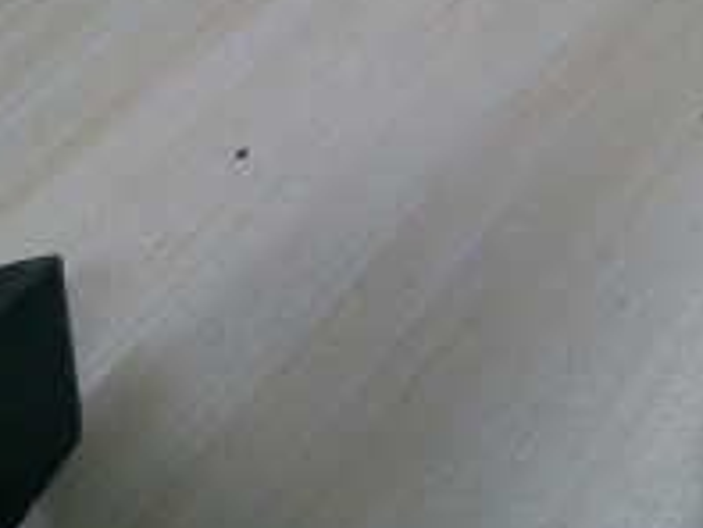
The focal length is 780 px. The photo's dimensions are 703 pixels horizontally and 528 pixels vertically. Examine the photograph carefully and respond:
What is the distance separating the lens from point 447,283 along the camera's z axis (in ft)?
0.354

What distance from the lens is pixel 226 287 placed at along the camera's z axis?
109 millimetres

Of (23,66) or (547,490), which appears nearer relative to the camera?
(547,490)

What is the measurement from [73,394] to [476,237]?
2.24 inches

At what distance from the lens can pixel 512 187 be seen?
0.114 m

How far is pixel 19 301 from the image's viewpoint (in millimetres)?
73

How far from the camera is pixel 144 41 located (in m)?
0.127

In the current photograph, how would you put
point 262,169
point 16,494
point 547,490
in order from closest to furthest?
point 16,494, point 547,490, point 262,169

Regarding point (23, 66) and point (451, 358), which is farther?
point (23, 66)

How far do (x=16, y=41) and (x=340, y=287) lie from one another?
0.229 feet

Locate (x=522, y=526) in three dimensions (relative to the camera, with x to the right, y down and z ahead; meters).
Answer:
(0.021, 0.032, 0.095)

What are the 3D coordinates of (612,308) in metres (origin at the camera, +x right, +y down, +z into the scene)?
(0.036, 0.006, 0.105)

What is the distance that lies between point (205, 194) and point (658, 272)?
6.6 cm

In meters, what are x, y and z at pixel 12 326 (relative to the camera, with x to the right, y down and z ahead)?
(-0.031, 0.006, 0.073)

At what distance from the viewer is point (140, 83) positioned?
0.405 ft

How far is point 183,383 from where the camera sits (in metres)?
0.103

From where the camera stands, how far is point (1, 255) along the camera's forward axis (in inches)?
4.42

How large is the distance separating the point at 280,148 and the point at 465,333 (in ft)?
0.131

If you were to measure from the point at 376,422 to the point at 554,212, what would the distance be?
0.040 metres

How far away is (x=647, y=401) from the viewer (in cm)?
10.0

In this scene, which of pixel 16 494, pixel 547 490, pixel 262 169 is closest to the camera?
pixel 16 494

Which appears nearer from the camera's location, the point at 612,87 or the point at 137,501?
the point at 137,501

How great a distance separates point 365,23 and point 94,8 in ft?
0.150
